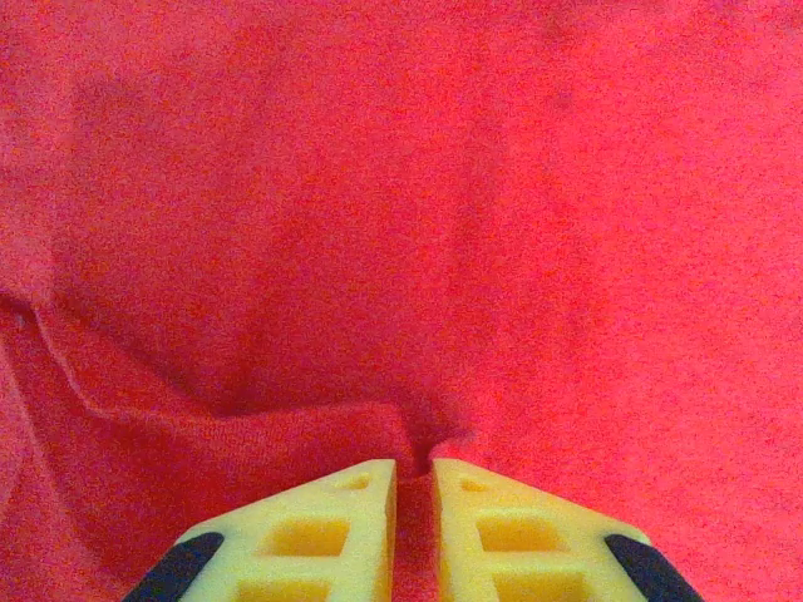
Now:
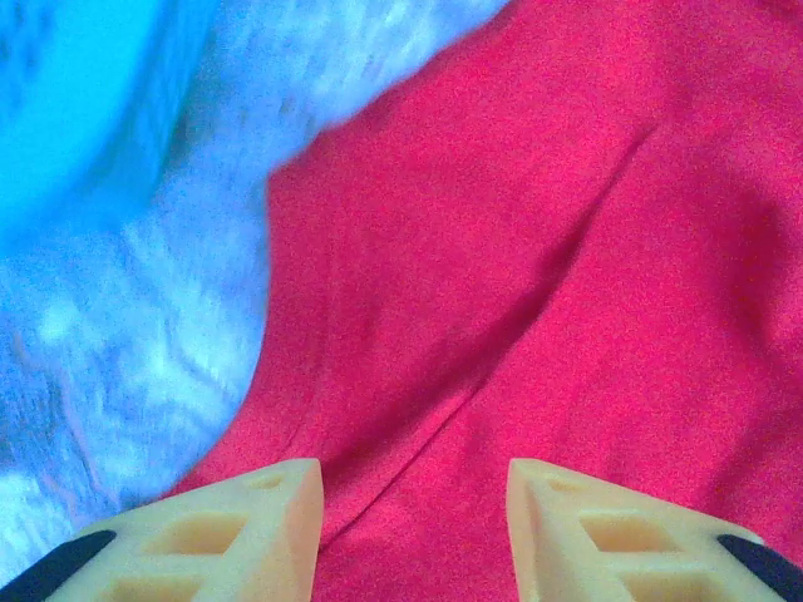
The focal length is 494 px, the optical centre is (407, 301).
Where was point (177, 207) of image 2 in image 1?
out of view
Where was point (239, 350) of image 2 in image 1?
out of view
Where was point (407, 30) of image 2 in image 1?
out of view
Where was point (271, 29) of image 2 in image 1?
out of view
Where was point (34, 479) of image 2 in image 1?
out of view
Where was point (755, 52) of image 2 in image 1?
out of view
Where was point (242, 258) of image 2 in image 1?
out of view
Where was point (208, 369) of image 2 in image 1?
out of view
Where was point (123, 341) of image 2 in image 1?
out of view
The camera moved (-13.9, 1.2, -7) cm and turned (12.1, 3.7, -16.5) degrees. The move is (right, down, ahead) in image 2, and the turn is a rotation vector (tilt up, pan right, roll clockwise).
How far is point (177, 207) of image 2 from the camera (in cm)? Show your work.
Match in image 1: out of view, so can't triangulate
Estimated depth ≈ 17.1 cm
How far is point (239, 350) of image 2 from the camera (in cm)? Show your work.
Match in image 1: out of view, so can't triangulate
Estimated depth ≈ 16.7 cm
